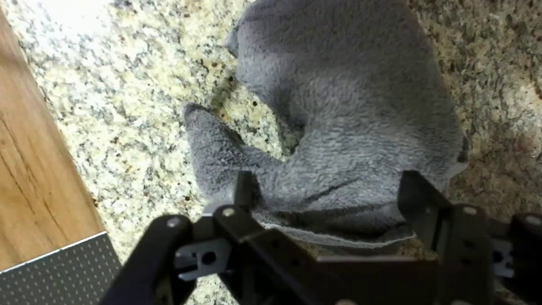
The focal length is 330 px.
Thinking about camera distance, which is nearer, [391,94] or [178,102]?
[391,94]

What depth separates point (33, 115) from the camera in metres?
1.026

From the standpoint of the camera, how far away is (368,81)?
0.164 m

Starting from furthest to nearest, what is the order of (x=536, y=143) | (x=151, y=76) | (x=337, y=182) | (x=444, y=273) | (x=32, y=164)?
(x=32, y=164)
(x=536, y=143)
(x=151, y=76)
(x=337, y=182)
(x=444, y=273)

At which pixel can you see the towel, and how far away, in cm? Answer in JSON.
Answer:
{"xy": [361, 96], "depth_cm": 16.1}

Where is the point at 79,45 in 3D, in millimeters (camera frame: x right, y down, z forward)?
(-167, -94, 288)

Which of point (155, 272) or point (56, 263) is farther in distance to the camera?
point (56, 263)

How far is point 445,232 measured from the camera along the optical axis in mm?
126

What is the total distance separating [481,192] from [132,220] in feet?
1.299

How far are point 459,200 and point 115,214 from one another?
1.249ft

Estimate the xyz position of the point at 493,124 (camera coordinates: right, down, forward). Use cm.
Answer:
(26.1, -3.3, 38.9)

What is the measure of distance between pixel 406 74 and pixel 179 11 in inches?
8.73

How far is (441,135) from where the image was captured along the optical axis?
165 millimetres

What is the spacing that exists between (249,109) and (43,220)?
1071 millimetres

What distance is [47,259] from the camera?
42.95 inches

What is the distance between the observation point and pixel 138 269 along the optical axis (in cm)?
9.0

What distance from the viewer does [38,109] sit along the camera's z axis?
1027 mm

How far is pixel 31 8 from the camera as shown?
27.7 cm
